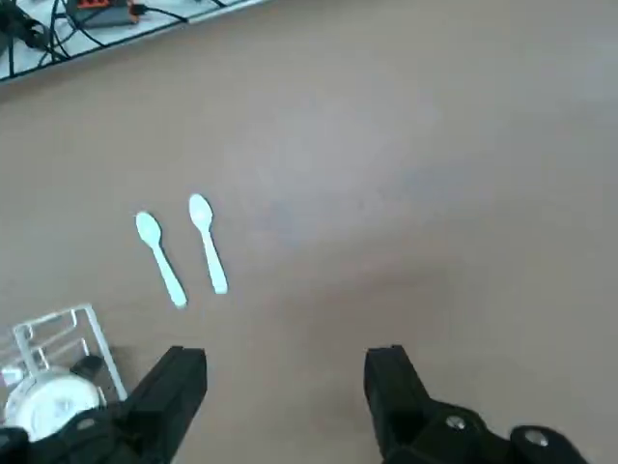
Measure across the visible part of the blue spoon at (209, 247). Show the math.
True size: about 15.9 cm
Edge pixels: (196, 193), (221, 293)
Size in pixels = sqrt((221 - 196)^2 + (293 - 193)^2) = 103 px
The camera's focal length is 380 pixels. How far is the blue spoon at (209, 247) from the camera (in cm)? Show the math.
Distance = focal length * true size / size in pixels = 380 * 15.9 / 103 = 58.7 cm
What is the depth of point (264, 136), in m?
0.560
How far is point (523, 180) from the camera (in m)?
0.547
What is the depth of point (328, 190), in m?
0.563
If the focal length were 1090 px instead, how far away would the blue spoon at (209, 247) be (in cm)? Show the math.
Distance = focal length * true size / size in pixels = 1090 * 15.9 / 103 = 168.3 cm
